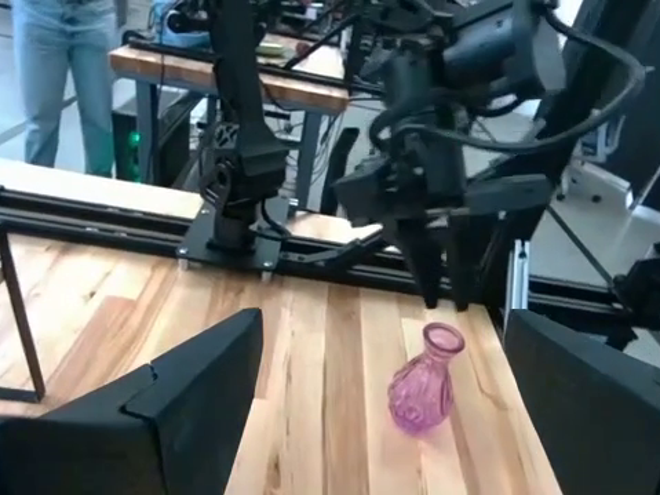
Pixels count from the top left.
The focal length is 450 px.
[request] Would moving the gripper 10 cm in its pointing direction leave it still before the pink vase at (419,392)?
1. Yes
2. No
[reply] 1
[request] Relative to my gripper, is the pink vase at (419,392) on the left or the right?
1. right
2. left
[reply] 1
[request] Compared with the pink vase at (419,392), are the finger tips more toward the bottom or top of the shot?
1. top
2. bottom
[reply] 1
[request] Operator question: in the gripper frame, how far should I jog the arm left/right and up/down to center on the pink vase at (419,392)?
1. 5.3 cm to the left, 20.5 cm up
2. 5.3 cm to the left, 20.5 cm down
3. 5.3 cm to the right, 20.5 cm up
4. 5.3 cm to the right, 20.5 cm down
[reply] 4
